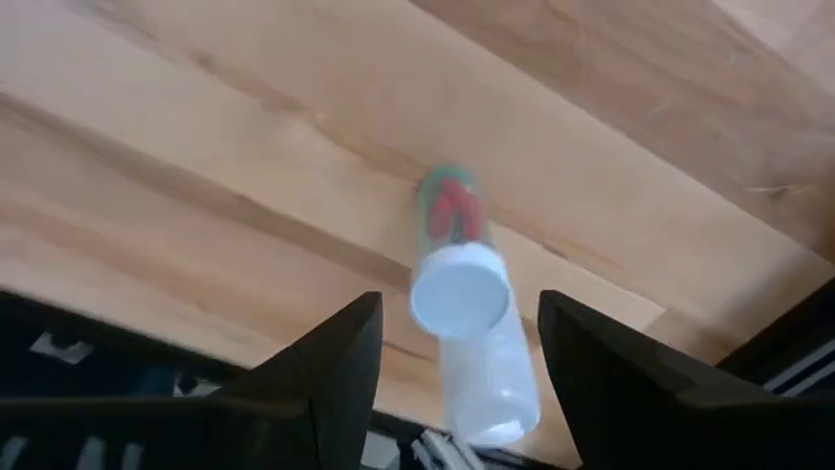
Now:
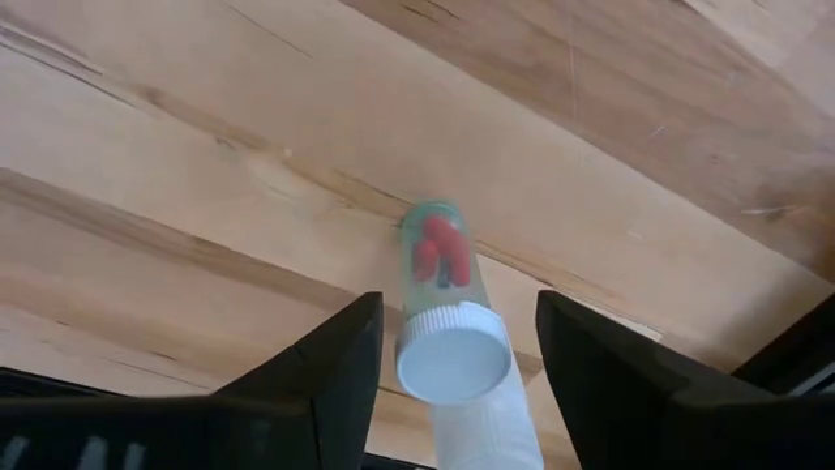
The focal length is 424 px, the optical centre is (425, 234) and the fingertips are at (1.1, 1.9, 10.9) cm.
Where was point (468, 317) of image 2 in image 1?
[475, 255]
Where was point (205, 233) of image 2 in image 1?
[246, 191]
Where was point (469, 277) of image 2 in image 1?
[479, 234]
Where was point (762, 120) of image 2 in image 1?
[764, 100]
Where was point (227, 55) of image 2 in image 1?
[271, 25]
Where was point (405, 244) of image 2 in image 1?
[421, 204]
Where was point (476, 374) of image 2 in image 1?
[480, 307]
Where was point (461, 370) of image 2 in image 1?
[467, 302]
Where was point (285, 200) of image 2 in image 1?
[314, 160]
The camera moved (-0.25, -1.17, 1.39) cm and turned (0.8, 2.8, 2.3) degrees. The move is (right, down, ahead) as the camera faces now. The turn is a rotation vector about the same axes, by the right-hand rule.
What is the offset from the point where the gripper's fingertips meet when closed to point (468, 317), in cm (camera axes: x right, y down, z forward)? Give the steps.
In image 1: (475, 255)
Lens distortion: small
Corrected for the turn = (475, 255) rotated by (-0.8, -2.8, -2.3) degrees = (455, 259)
Disparity in y = 259 - 317 = -58 px
Pixels from centre = 259 - 234 = 25 px
Depth = (focal length * move down - pixels from centre * move ahead) / disparity = (424 * (-1.17) - 25 * 1.39) / (-58) = (-496.08 - 34.75) / (-58) = -530.83 / (-58) = 9.2 cm
Right of the camera = (x - centre x) * depth / focal length = (468 - 425) * 9.2 / 424 = 0.9 cm
Down from the camera = (y - centre y) * depth / focal length = (317 - 234) * 9.2 / 424 = 1.8 cm
From the fingertips = (right, down, depth) - fingertips = (0.9, 1.8, 9.2) - (1.1, 1.9, 10.9) = (-0.2, -0.1, -1.7) cm
Is that point where the fingertips would close? yes
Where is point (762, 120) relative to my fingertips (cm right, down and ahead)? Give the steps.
In image 1: (764, 100)
Lens distortion: small
Corrected for the turn = (764, 100) rotated by (-0.8, -2.8, -2.3) degrees = (725, 99)
Disparity in x = 725 - 762 = -37 px
Pixels from centre = 725 - 425 = 300 px
Depth = (focal length * move right - pixels from centre * move ahead) / disparity = (424 * (-0.25) - 300 * 1.39) / (-37) = (-106 - 417) / (-37) = -523 / (-37) = 14.1 cm
Right of the camera = (x - centre x) * depth / focal length = (762 - 425) * 14.1 / 424 = 11.2 cm
Down from the camera = (y - centre y) * depth / focal length = (120 - 234) * 14.1 / 424 = -3.8 cm
From the fingertips = (right, down, depth) - fingertips = (11.2, -3.8, 14.1) - (1.1, 1.9, 10.9) = (10.1, -5.7, 3.2) cm
Is that point where the fingertips would close? no
